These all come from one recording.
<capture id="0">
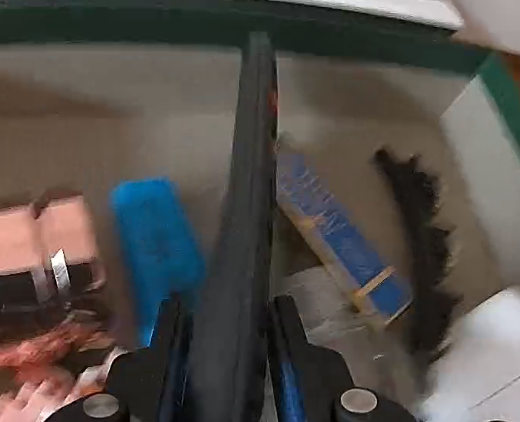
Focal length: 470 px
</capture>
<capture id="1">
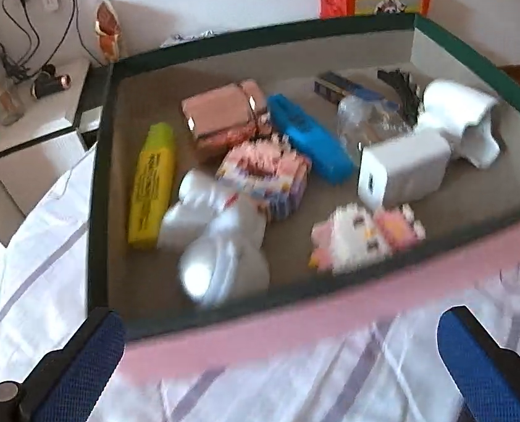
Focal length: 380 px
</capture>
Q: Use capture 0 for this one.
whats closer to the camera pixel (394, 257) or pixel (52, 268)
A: Pixel (52, 268)
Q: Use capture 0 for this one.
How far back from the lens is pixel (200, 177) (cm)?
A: Roughly 17.2 cm
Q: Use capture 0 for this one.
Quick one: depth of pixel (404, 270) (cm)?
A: Roughly 17.0 cm
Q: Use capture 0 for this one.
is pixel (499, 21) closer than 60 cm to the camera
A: No
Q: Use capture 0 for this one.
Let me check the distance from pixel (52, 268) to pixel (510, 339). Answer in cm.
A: Roughly 12.6 cm
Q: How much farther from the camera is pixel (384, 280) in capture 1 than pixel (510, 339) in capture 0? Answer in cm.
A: 2.1 cm
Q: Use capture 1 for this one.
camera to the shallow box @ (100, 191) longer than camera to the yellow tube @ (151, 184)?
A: No
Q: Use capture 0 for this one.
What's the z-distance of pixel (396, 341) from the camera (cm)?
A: Roughly 14.6 cm
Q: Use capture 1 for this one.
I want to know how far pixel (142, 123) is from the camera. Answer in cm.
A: Roughly 29.2 cm
